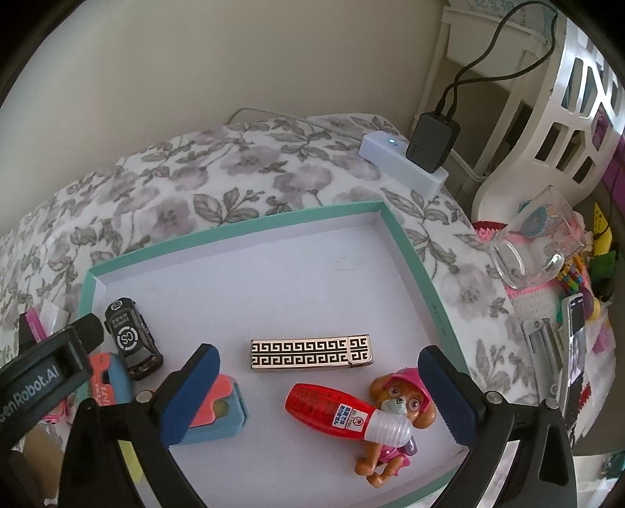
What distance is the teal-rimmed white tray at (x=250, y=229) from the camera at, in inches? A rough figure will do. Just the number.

8

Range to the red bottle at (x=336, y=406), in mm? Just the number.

121

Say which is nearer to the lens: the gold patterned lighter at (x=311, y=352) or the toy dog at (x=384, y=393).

toy dog

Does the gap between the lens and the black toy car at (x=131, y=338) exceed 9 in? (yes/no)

No

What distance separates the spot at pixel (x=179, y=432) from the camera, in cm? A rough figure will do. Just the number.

6

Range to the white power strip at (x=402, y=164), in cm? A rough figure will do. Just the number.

26

